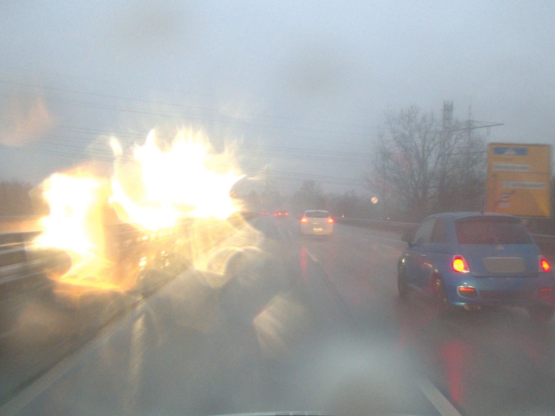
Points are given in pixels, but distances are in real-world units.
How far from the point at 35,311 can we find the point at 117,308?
125cm

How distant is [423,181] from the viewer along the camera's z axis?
26940 mm

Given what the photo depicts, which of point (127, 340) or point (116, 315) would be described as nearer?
point (127, 340)

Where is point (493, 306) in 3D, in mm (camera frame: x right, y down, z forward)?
(2548, 1105, 6556)

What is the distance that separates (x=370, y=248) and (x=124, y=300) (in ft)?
152

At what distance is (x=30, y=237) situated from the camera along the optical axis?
10.1m

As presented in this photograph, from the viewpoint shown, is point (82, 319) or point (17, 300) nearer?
point (17, 300)

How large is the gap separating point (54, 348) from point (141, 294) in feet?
12.0

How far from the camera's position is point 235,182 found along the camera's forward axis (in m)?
53.5

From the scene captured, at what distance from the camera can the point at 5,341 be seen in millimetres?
6155

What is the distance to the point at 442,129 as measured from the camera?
87.4ft

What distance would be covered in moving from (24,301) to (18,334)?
44 centimetres

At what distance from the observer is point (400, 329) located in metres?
7.06

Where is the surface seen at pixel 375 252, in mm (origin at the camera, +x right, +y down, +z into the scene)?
(9441, 4080, 53923)

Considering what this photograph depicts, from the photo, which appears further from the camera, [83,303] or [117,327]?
[83,303]

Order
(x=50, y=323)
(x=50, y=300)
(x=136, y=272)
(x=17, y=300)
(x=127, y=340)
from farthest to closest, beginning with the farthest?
(x=136, y=272) > (x=50, y=300) > (x=50, y=323) > (x=127, y=340) > (x=17, y=300)

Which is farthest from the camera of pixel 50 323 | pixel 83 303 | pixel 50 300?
pixel 83 303

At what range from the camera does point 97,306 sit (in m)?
8.77

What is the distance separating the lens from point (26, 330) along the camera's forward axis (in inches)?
263

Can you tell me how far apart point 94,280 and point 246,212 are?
42.8m

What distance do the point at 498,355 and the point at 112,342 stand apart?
4.50m

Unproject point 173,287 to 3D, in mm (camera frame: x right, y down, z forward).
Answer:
(-2032, 1483, 11050)

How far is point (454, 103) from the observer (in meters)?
26.4
